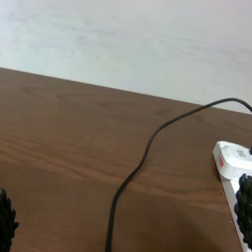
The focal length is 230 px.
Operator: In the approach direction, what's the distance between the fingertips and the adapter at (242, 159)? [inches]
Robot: 7.7 in ahead.
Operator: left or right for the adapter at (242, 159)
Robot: Easy: right.
